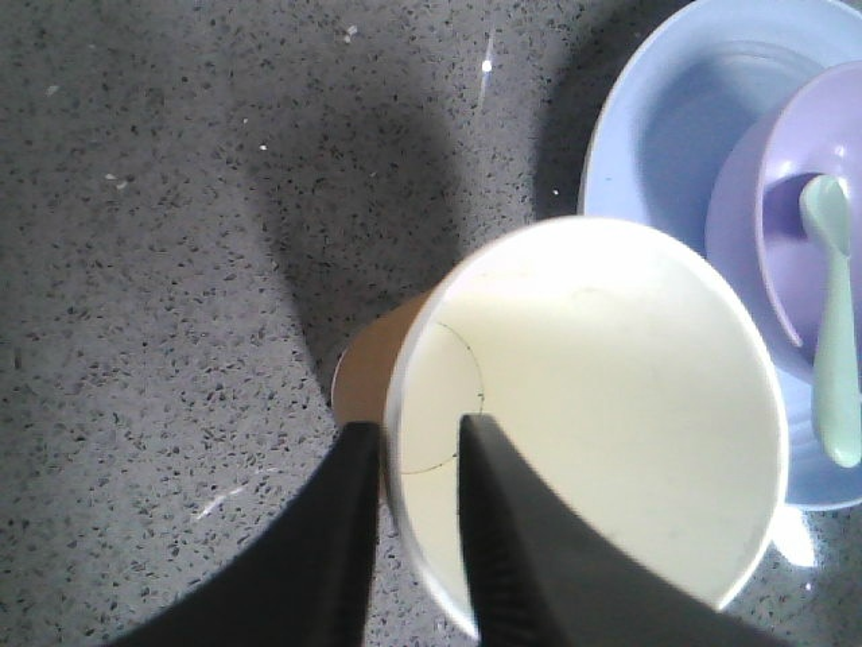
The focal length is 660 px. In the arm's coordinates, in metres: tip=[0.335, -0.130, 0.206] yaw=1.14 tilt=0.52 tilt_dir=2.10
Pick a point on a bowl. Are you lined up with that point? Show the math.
Bowl: pixel (609, 349)
Going straight down, the gripper lands at: (298, 391)
Gap right in the picture ≈ 0.067 m
Gap up in the picture ≈ 0.019 m
Picture right, in the arm's axes = (cos(yaw), sin(yaw)) = (cos(1.14), sin(1.14)) = (0.418, 0.909)
Picture up, in the arm's axes = (-sin(yaw), cos(yaw)) = (-0.909, 0.418)
Move = gap right × picture right + gap up × picture up = 0.067 × (0.418, 0.909) + 0.019 × (-0.909, 0.418) = (0.011, 0.069) m
Target = tip + move = (0.335, -0.130) + (0.011, 0.069) = (0.346, -0.061) m
Distance to move = √(0.011² + 0.069²) = 0.070 m
Lined up (within 0.02 m)? 0.070 ≥ 0.02, so no
